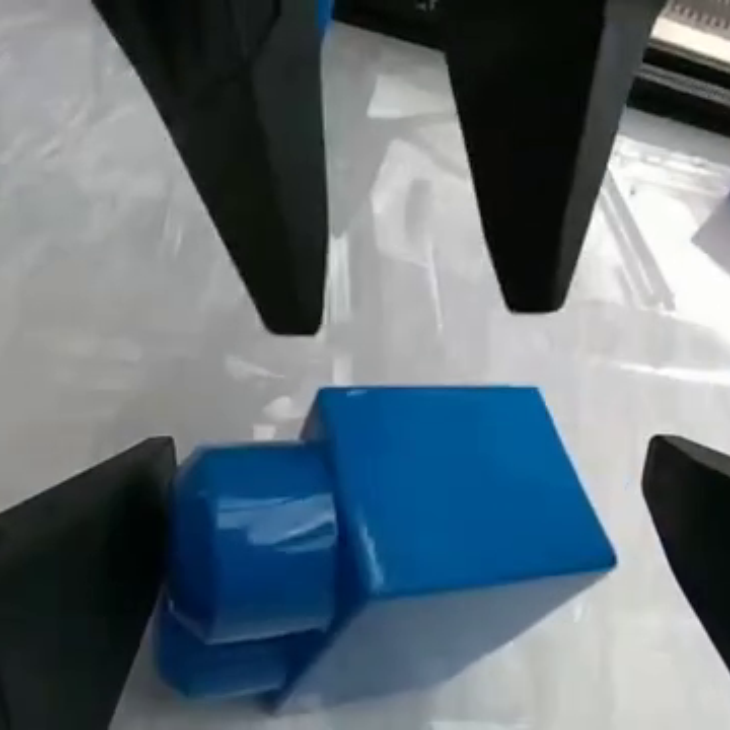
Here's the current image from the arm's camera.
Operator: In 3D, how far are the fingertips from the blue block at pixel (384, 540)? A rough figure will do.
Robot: 3 centimeters.
